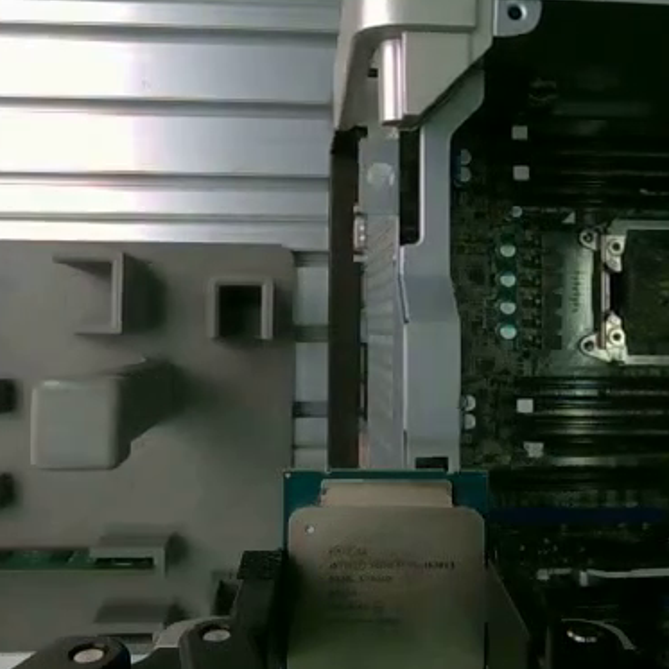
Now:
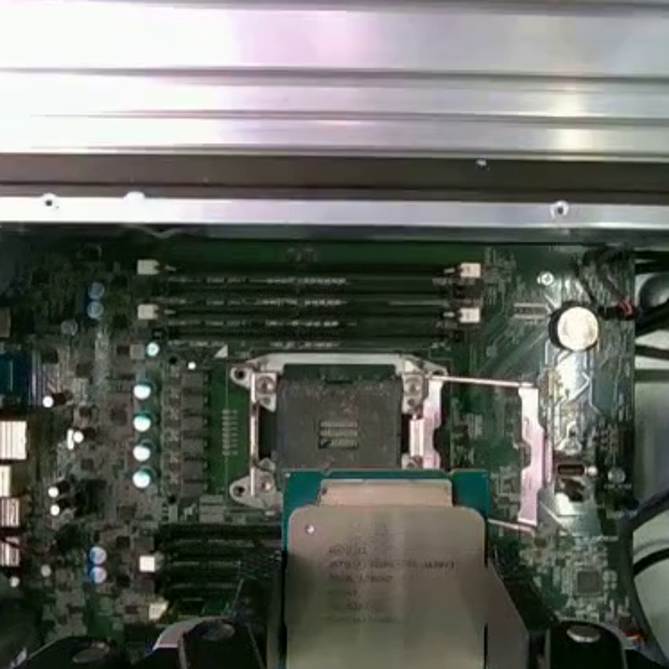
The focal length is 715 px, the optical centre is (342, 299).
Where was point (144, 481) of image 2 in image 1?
[510, 334]
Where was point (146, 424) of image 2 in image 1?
[512, 280]
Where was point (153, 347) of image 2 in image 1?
[517, 209]
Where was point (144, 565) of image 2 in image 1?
[522, 407]
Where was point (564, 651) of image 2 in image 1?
on the gripper
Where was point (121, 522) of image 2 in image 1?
[480, 376]
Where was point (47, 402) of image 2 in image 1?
hidden
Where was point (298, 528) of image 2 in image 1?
moved
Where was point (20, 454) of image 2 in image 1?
hidden
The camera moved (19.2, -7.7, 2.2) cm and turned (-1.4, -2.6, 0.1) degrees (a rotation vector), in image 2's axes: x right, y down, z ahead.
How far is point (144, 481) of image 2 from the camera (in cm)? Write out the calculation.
Match in image 1: (510, 334)
Lens distortion: small
Corrected for the turn = (510, 334) rotated by (1.4, 2.6, -0.1) degrees = (545, 316)
Disparity in x = 545 - 144 = 401 px
Pixels from centre = 545 - 342 = 203 px
Depth = (focal length * move right - pixels from centre * move ahead) / disparity = (715 * 19.2 - 203 * 2.2) / 401 = (13728 - 446.6) / 401 = 13281.4 / 401 = 33.1 cm
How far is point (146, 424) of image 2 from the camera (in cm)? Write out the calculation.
Match in image 1: (512, 280)
Lens distortion: small
Corrected for the turn = (512, 280) rotated by (1.4, 2.6, -0.1) degrees = (547, 262)
Disparity in x = 547 - 146 = 401 px
Pixels from centre = 547 - 342 = 205 px
Depth = (focal length * move right - pixels from centre * move ahead) / disparity = (715 * 19.2 - 205 * 2.2) / 401 = (13728 - 451) / 401 = 13277 / 401 = 33.1 cm
